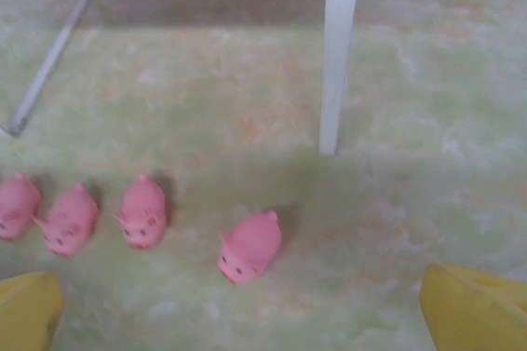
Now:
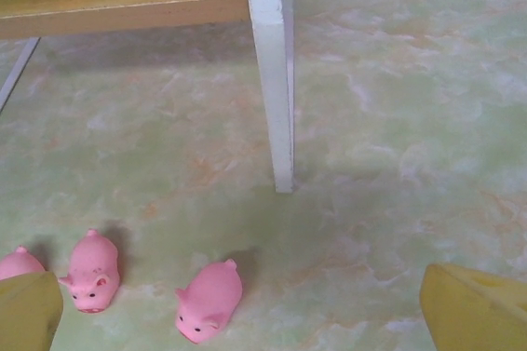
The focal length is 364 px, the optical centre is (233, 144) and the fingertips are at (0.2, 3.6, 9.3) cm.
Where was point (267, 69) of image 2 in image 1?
[333, 26]
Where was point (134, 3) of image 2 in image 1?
out of view
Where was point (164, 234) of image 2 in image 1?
[208, 184]
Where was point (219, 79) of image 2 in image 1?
[267, 42]
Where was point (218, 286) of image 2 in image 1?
[260, 235]
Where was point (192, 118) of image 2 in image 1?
[239, 79]
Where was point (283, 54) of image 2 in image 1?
[352, 11]
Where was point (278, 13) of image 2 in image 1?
out of view
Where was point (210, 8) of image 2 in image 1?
out of view
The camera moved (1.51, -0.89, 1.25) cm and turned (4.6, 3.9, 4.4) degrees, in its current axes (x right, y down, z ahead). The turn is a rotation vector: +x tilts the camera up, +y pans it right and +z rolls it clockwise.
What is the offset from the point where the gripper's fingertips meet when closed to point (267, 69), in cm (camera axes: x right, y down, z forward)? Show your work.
Match in image 1: (333, 26)
Lens distortion: small
With the camera's turn undone = (333, 26) rotated by (-4.6, -3.9, -4.4) degrees = (297, 53)
Shift in x = 297 - 267 = 30 px
Pixels from centre = 297 - 233 = 64 px
Depth = (focal length * move right - pixels from centre * move ahead) / shift = (364 * 1.51 - 64 * 1.25) / 30 = (549.64 - 80) / 30 = 469.64 / 30 = 15.7 cm
Right of the camera = (x - centre x) * depth / focal length = (267 - 233) * 15.7 / 364 = 1.5 cm
Down from the camera = (y - centre y) * depth / focal length = (69 - 144) * 15.7 / 364 = -3.2 cm
From the fingertips = (right, down, depth) - fingertips = (1.5, -3.2, 15.7) - (0.2, 3.6, 9.3) = (1.3, -6.8, 6.4) cm
If I closed now, would that point be between the fingertips? no
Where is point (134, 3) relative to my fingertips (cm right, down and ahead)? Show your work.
Match in image 1: out of view, so can't triangulate
Estimated depth: about 13.9 cm
Right of the camera = (x - centre x) * depth / focal length = (134 - 233) * 13.9 / 364 = -3.8 cm
Down from the camera = (y - centre y) * depth / focal length = (3 - 144) * 13.9 / 364 = -5.4 cm
From the fingertips = (right, down, depth) - fingertips = (-3.8, -5.4, 13.9) - (0.2, 3.6, 9.3) = (-4.0, -9.0, 4.6) cm
If I closed now, would that point be between the fingertips? no
